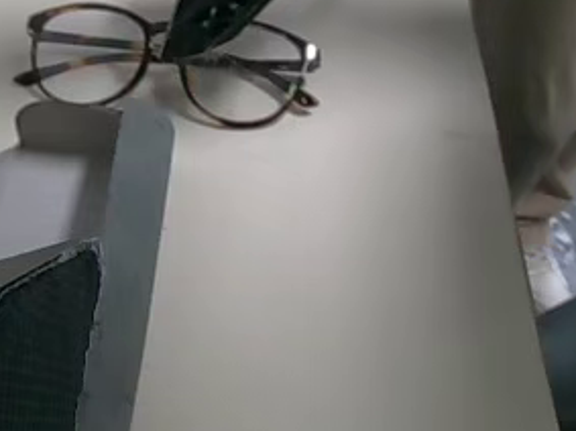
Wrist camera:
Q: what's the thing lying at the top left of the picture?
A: it's a pair of glasses with dark, tortoiseshell-looking frames.
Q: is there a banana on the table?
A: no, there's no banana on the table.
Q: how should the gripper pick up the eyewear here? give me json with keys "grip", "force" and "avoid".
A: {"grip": "hold by the frame, near the bridge", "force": "gentle", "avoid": "touching the lenses or bending the arms"}
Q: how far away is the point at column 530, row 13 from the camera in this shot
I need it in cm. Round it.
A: 81 centimetres
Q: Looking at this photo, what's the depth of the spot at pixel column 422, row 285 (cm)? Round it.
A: 27 centimetres
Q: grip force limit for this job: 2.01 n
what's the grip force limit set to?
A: the grip force limit is 2.01 n.
